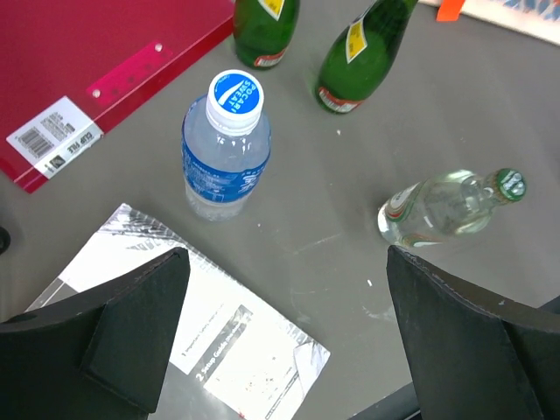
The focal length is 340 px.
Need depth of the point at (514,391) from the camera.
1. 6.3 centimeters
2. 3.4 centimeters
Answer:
1. 6.3 centimeters
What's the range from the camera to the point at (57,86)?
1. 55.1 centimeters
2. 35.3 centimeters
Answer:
2. 35.3 centimeters
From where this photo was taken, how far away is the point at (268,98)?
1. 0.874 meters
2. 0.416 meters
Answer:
2. 0.416 meters
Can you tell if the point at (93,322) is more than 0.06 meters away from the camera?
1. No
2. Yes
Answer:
2. Yes
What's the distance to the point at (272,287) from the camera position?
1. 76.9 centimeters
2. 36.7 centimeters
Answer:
2. 36.7 centimeters
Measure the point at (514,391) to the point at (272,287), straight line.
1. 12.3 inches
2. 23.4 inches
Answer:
1. 12.3 inches
